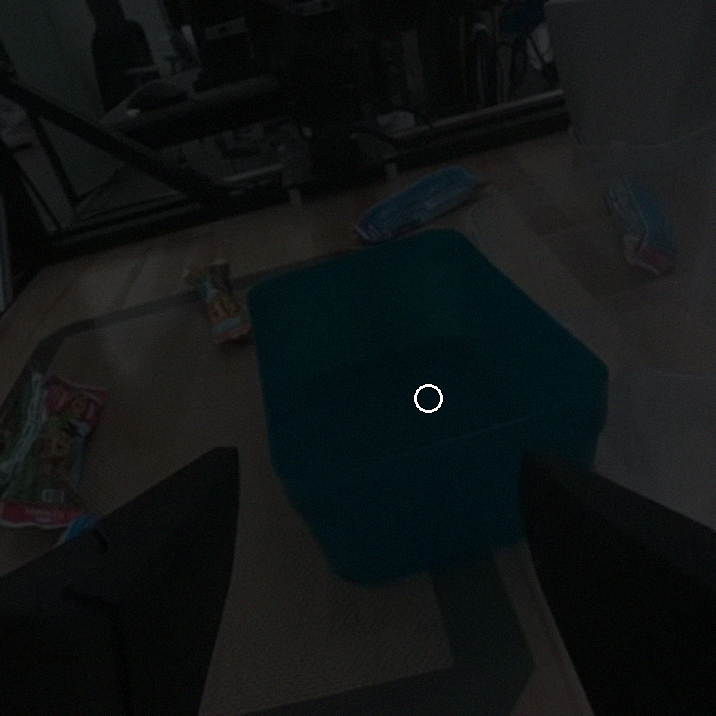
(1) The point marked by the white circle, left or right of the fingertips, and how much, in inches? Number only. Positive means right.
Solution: 1.9
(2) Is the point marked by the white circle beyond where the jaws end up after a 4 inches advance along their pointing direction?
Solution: Yes
